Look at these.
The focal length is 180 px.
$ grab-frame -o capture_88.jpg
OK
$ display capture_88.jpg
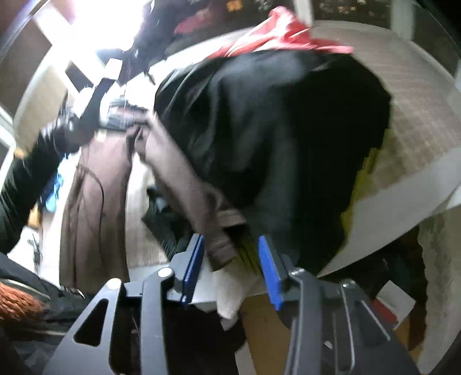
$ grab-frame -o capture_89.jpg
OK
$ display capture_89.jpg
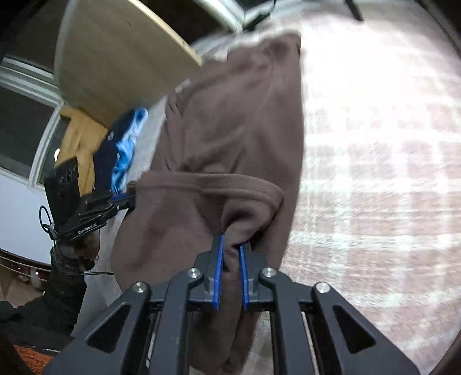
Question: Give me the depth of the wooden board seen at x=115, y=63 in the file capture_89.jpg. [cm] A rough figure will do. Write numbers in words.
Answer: Thirty centimetres

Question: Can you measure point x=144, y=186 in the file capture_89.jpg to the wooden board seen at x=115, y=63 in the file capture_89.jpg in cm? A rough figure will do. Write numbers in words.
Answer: Thirty-nine centimetres

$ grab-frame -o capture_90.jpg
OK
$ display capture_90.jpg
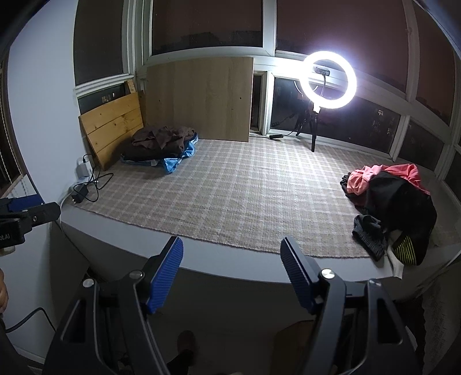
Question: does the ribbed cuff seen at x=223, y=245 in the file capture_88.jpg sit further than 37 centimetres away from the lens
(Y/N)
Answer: N

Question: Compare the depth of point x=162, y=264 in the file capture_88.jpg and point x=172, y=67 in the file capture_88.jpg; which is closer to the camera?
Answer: Point x=162, y=264 in the file capture_88.jpg

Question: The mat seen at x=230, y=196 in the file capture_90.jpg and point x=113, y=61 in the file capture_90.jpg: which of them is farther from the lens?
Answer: Point x=113, y=61 in the file capture_90.jpg

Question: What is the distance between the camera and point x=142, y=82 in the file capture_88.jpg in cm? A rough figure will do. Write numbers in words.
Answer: Fifty-seven centimetres

